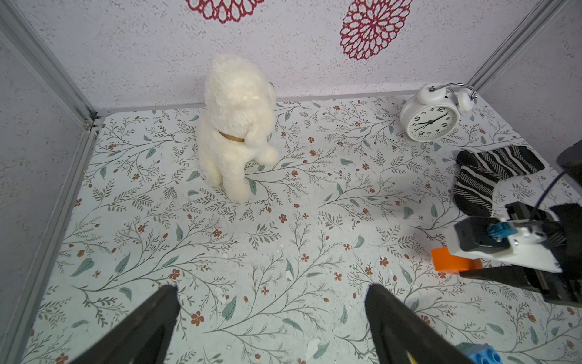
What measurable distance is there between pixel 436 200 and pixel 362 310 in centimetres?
28.5

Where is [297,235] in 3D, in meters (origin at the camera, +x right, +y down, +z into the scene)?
(0.038, 0.097, 0.382)

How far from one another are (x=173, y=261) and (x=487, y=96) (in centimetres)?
103.5

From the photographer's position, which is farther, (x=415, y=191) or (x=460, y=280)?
(x=415, y=191)

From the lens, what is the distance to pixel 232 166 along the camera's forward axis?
1.171 ft

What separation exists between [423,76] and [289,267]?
68.3 centimetres

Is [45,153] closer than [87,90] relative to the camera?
Yes

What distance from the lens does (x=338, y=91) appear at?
2.034 ft

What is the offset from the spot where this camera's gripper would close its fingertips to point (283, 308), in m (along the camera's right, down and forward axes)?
(0.011, 0.140, 0.226)

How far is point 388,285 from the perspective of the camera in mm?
349

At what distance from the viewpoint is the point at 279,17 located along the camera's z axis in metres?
0.438

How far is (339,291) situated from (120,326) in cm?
33.7

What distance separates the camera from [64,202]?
15.58 inches

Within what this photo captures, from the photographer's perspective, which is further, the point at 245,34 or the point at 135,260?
the point at 245,34

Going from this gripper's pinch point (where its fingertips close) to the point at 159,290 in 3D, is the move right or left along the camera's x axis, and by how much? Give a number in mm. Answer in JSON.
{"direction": "left", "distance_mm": 51}

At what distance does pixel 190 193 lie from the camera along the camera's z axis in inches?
16.16

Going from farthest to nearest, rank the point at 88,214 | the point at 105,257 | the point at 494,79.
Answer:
the point at 494,79, the point at 88,214, the point at 105,257

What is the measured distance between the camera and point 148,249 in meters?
0.352

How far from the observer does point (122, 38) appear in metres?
0.419

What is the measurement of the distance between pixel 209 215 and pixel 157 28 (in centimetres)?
37.2

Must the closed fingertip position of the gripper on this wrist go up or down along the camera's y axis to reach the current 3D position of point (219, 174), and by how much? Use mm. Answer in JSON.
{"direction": "up", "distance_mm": 61}

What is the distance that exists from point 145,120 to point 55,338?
1.334 ft

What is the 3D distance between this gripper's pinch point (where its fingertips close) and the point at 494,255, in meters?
0.272

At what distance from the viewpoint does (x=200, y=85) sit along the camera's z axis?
52.6cm

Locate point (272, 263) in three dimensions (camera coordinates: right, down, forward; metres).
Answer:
(-0.007, 0.136, 0.354)

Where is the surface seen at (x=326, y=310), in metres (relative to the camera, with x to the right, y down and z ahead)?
(0.080, 0.194, 0.324)

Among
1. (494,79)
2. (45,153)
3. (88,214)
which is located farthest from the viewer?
(494,79)
